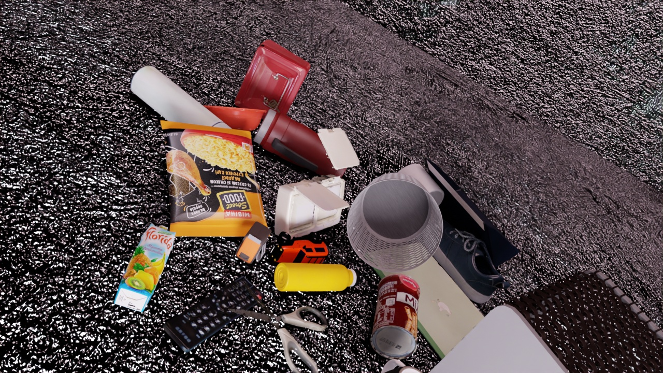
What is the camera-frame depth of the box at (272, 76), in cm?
110.3
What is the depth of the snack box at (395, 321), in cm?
75.5
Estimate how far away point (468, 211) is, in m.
1.06
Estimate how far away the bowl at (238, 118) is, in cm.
97.4
